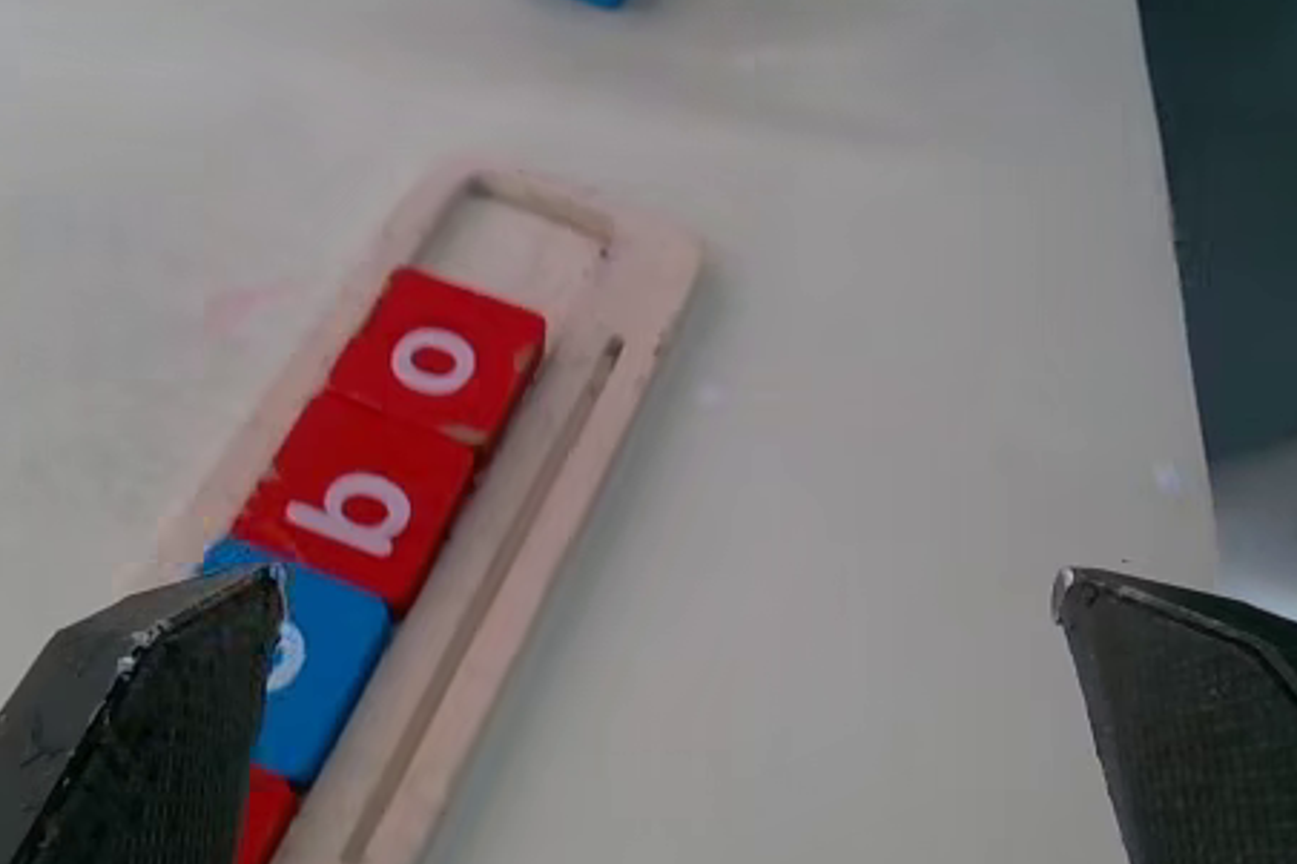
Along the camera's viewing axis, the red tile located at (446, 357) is 20.1 centimeters out.
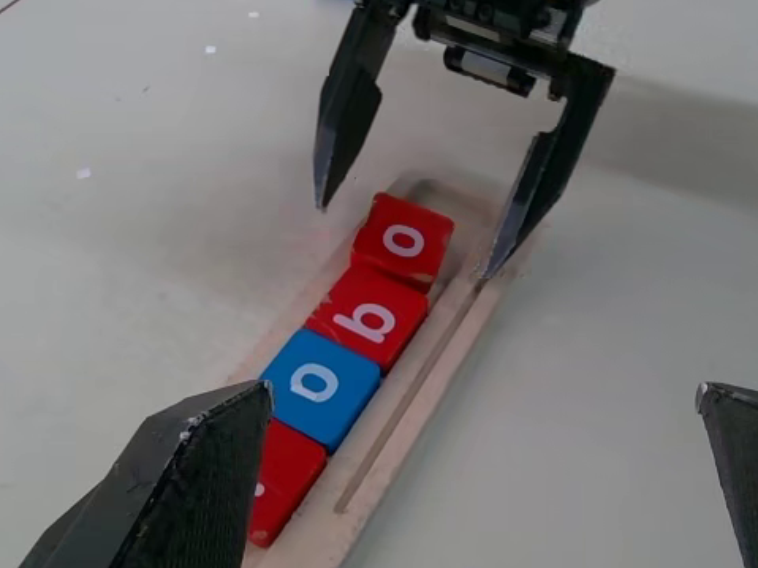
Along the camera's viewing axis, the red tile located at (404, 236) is 21.8 centimeters out.
